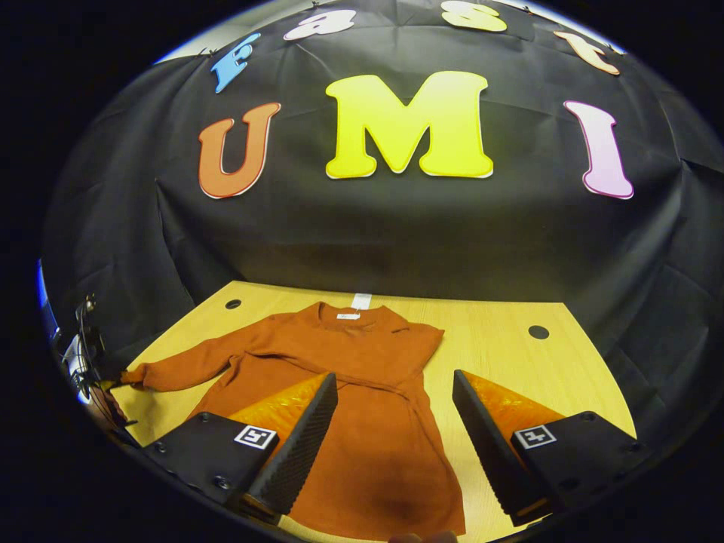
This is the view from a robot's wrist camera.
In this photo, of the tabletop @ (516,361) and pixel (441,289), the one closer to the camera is the tabletop @ (516,361).
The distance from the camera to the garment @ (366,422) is 299 mm.
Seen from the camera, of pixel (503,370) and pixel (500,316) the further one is pixel (500,316).
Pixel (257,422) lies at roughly 83 mm from the camera.
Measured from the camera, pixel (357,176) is 492 mm away.
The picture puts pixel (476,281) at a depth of 563 mm.
